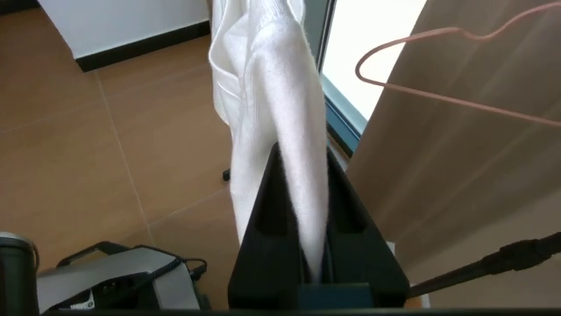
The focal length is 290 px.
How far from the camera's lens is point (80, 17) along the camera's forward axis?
1.39 m

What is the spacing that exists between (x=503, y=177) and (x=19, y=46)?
241.2 cm

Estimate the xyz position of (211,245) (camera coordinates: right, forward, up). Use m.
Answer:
(-0.263, 1.125, -0.349)

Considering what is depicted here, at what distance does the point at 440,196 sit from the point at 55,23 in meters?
1.81

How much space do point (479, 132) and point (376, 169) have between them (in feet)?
1.35

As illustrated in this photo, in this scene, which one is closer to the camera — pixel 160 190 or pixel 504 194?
pixel 504 194

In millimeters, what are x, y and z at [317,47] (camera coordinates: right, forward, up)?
(188, 1338, 518)

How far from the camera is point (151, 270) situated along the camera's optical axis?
0.84 meters

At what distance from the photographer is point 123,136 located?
136.9cm

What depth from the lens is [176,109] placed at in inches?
58.05

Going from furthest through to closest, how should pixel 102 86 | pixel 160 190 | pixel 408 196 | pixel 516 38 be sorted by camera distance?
pixel 102 86 > pixel 160 190 > pixel 408 196 > pixel 516 38

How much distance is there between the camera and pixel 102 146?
4.382 feet

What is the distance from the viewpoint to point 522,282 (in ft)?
2.17

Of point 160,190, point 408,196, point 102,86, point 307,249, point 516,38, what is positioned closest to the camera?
point 307,249

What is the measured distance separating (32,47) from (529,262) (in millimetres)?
2361

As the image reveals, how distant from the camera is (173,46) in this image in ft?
5.68

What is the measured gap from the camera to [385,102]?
747 millimetres

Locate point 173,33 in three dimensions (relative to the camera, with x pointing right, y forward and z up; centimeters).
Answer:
(-60.9, 165.1, 72.4)

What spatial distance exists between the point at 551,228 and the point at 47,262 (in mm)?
1501

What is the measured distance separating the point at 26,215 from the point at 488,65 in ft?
5.22

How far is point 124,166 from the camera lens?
1284 mm

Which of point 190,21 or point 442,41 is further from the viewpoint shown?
point 190,21
